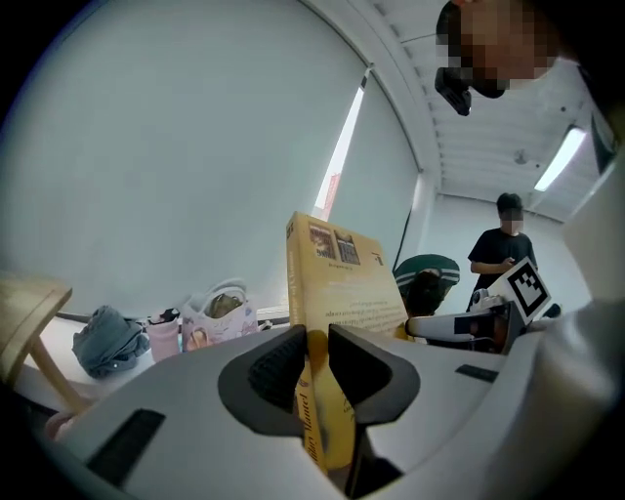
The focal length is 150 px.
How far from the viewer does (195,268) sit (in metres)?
0.480

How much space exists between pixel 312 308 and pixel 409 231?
2.376 m

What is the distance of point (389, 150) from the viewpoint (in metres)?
1.147

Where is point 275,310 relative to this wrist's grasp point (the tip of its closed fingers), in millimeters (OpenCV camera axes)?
(-238, 311, 750)

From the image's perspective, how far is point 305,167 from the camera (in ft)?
2.278

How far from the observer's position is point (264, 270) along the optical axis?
70.7 centimetres

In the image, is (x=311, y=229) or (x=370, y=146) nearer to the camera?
(x=311, y=229)

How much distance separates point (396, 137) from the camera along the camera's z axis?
120.5 cm

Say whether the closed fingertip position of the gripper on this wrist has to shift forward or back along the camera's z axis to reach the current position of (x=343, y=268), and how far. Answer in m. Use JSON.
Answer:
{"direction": "forward", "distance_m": 0.028}

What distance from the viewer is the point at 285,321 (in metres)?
0.899

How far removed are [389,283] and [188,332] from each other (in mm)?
602

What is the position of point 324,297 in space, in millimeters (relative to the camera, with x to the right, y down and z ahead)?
(10, 38, 119)

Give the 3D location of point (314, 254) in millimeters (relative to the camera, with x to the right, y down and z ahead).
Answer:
(2, 3, 131)

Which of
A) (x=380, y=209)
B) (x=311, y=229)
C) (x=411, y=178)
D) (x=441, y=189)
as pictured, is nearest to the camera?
(x=311, y=229)

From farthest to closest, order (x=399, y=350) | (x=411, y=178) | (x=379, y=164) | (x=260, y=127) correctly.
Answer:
1. (x=411, y=178)
2. (x=379, y=164)
3. (x=260, y=127)
4. (x=399, y=350)

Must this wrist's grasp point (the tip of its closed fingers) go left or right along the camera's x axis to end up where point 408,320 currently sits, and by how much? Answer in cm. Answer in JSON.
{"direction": "right", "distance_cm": 11.1}

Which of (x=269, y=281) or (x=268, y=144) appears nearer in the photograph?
(x=268, y=144)

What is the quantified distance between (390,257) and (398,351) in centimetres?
197.5

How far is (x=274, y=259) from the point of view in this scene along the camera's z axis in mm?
731

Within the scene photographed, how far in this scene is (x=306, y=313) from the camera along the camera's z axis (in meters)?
0.109

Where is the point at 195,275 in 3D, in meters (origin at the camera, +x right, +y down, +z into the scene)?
(-0.460, 0.097, 0.485)

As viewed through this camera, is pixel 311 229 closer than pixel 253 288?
Yes

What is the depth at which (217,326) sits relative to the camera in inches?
16.47

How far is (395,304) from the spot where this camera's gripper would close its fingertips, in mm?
96

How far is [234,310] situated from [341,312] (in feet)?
1.726

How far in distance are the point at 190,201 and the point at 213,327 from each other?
442 millimetres

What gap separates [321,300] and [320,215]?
760mm
